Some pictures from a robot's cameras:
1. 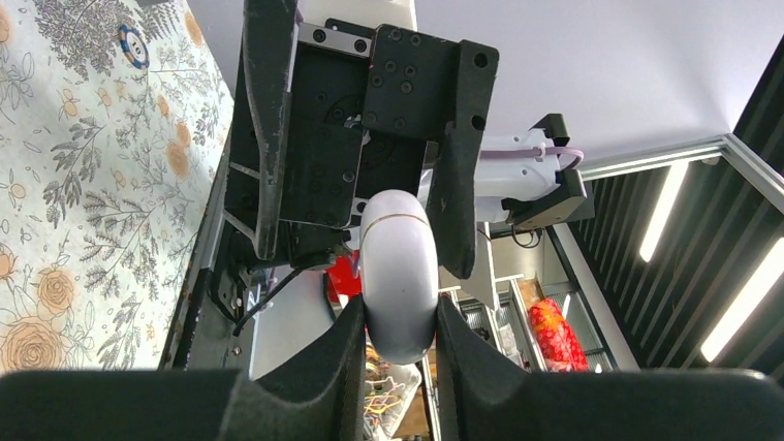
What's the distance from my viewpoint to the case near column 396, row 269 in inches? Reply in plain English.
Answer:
The case near column 396, row 269 sits about 5 inches away.
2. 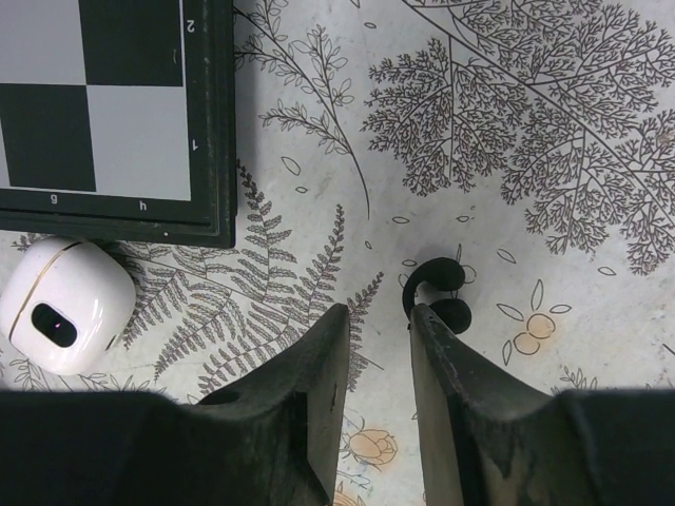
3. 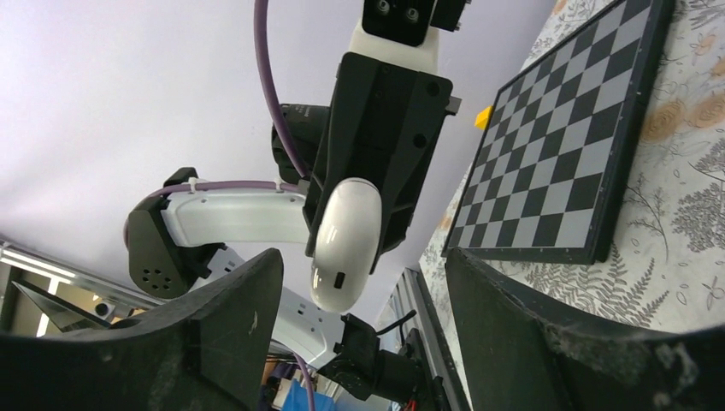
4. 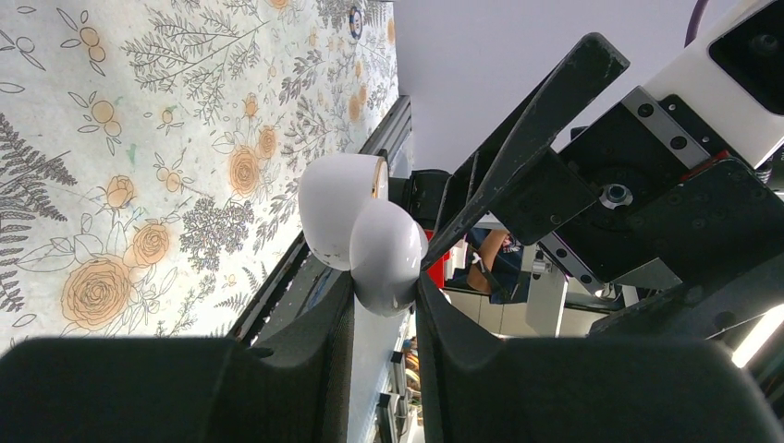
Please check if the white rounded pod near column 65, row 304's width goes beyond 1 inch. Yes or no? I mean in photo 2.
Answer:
Yes
